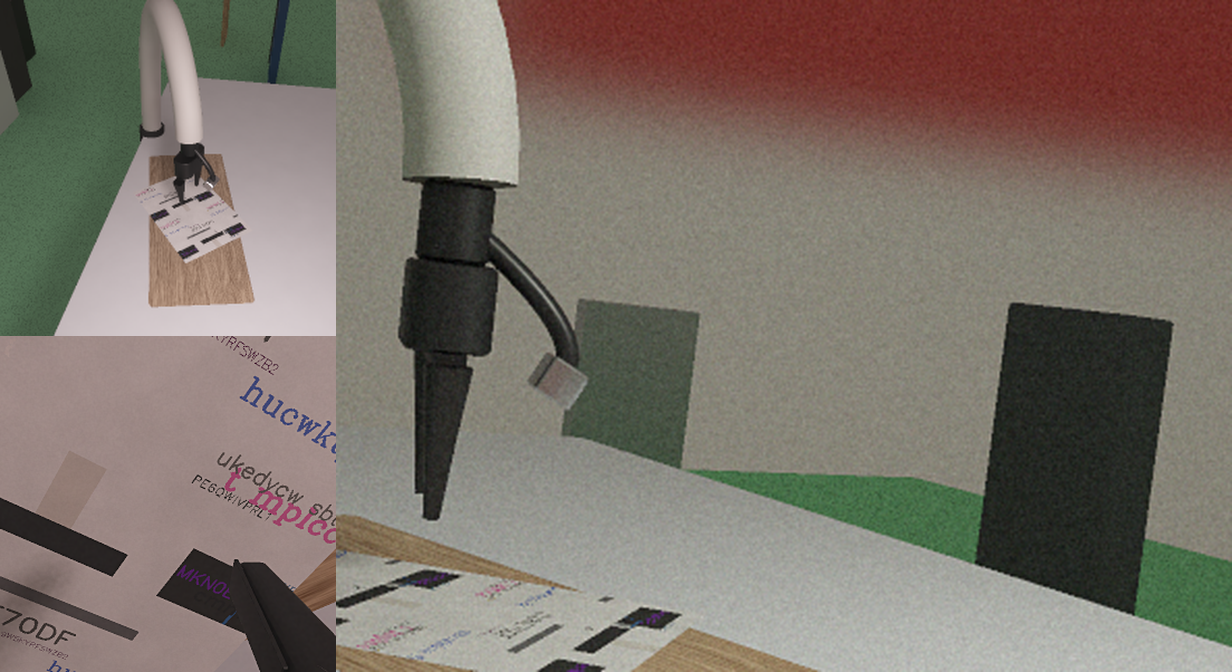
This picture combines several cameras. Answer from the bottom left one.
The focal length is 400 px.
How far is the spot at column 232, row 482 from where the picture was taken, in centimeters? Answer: 14.9
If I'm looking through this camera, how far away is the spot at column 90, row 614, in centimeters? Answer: 17.4
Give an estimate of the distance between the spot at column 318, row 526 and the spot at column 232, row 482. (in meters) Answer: 0.040
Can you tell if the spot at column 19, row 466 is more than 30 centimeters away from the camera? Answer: No.
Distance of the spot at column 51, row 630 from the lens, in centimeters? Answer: 17.6
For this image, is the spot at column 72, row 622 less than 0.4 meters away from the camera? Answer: Yes.
